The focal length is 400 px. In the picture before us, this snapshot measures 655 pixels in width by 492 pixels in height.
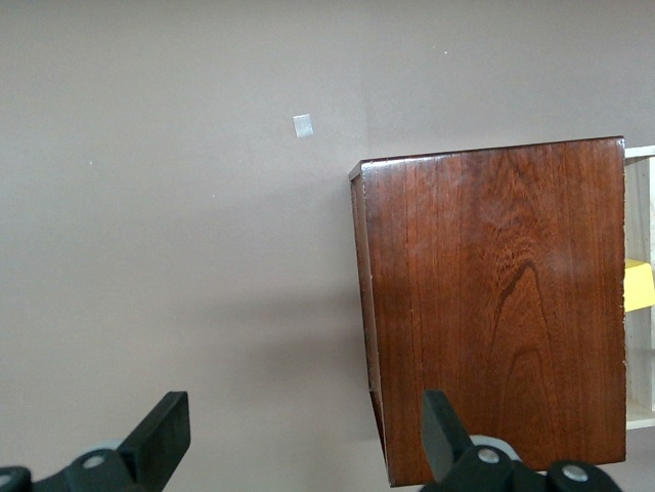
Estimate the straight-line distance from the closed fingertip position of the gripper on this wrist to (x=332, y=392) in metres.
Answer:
0.487

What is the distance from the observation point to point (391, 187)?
1.241 ft

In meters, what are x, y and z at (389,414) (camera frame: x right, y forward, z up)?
(0.061, 0.408, -0.169)

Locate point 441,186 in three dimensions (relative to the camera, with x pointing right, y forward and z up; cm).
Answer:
(10.6, 37.9, 6.2)

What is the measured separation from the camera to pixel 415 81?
0.567m

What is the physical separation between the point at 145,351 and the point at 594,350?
1.954 feet

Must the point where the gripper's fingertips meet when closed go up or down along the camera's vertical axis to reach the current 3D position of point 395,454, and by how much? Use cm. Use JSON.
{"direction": "down", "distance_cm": 15.2}

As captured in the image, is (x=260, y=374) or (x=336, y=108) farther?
(x=260, y=374)

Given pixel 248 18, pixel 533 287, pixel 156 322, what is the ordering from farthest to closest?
pixel 156 322 → pixel 248 18 → pixel 533 287

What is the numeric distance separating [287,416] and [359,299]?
22.1 cm

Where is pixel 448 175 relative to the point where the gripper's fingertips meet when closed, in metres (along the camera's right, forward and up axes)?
(0.123, 0.214, 0.134)

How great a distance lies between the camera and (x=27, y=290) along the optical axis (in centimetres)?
59.4

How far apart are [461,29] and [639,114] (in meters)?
0.293

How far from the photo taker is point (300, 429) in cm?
63.0

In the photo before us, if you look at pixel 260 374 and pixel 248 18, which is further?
pixel 260 374

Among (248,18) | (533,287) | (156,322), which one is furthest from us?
(156,322)

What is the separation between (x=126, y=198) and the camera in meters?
0.579

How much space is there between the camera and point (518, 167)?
0.380 m

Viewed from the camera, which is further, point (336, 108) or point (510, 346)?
point (336, 108)

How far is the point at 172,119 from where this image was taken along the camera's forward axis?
1.856ft

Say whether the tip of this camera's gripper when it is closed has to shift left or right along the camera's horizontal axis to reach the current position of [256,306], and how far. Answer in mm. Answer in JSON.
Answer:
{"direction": "left", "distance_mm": 103}

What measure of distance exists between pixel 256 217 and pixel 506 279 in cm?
35.2

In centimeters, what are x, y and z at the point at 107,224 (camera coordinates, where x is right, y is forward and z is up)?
(-33.0, 58.3, 3.8)

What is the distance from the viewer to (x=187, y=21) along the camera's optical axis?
54.9 centimetres

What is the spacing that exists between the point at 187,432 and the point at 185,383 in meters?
0.514

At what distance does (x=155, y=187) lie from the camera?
578mm

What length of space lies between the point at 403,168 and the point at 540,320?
208 mm
